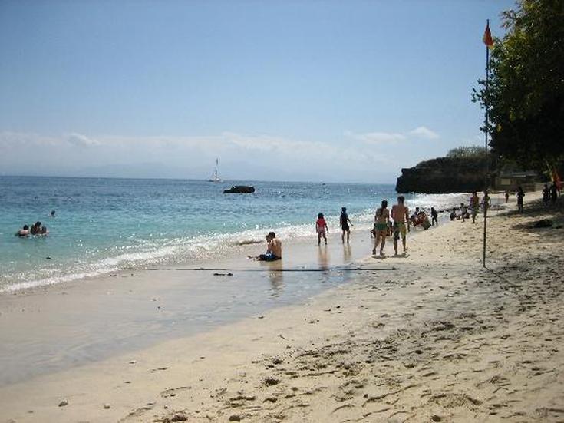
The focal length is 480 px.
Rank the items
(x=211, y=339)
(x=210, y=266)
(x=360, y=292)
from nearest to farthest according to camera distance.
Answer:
(x=211, y=339), (x=360, y=292), (x=210, y=266)

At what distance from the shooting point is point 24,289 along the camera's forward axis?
1179cm

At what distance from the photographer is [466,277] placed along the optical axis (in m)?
10.4

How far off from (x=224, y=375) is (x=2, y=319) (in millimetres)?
5488

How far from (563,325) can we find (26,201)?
75.9 m

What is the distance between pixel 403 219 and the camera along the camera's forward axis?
1656cm

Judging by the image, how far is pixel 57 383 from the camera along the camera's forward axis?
18.3 feet

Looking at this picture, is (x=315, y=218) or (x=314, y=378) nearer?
(x=314, y=378)

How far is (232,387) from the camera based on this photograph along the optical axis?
4.99m

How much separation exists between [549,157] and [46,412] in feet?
112

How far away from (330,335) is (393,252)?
454 inches

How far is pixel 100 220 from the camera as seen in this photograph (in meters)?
37.5

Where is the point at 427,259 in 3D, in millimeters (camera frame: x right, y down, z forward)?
(4326, 1435, 14207)

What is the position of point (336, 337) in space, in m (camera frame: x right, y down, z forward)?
(0.75, 1.73, 6.59)

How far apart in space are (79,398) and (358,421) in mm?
3035

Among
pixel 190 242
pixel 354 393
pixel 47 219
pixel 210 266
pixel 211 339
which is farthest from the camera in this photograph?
pixel 47 219

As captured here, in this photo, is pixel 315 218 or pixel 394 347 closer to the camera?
pixel 394 347

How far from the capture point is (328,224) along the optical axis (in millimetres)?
37684

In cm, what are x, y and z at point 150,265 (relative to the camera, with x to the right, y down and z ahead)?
(-443, 181, 1610)

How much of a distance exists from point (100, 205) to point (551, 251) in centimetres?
5858

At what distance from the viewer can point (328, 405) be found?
13.9 feet

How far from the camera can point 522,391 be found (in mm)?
4010

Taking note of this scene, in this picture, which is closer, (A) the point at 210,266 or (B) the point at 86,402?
(B) the point at 86,402
